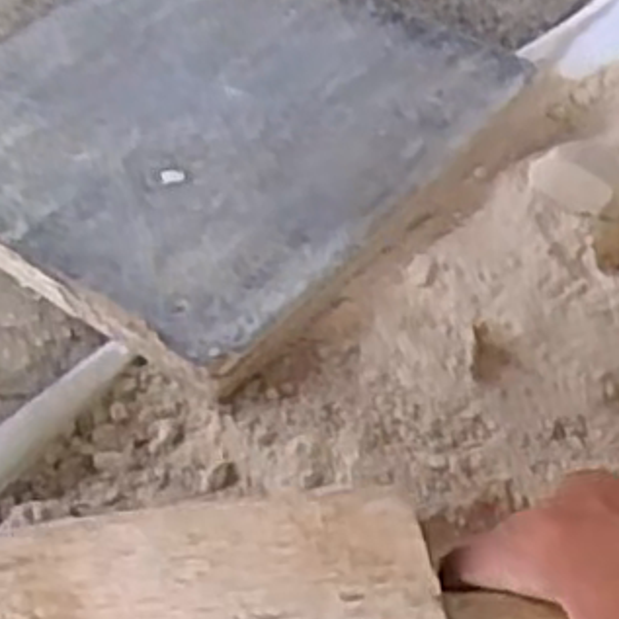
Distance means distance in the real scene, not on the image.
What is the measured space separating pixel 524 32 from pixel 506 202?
0.16 metres

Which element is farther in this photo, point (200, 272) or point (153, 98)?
point (153, 98)

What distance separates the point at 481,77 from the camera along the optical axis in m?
0.62

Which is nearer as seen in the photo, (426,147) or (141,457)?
(141,457)

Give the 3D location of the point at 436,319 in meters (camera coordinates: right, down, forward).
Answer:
(0.054, 0.004, 0.546)

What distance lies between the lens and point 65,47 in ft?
2.12

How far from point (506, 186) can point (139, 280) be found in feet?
0.57

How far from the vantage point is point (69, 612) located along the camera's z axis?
1.251ft

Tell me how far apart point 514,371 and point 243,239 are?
0.428 ft

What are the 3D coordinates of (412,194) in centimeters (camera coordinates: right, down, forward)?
(4.7, -5.2, 58.1)

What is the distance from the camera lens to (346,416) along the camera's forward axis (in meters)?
0.52

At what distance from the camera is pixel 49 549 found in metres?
0.39

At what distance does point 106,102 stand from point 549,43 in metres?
0.24

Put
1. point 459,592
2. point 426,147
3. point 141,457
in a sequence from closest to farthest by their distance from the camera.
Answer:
point 459,592, point 141,457, point 426,147

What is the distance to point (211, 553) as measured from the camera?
0.39 metres

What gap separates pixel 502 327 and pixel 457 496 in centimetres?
8.3

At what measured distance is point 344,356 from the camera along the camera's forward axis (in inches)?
21.16

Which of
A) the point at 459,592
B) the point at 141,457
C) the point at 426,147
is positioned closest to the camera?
the point at 459,592

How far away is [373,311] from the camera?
551mm

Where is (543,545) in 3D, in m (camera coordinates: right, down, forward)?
(0.070, 0.071, 0.389)

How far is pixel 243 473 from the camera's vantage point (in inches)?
19.94

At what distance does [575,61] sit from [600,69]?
1.4 centimetres

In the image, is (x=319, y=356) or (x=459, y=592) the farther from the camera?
(x=319, y=356)
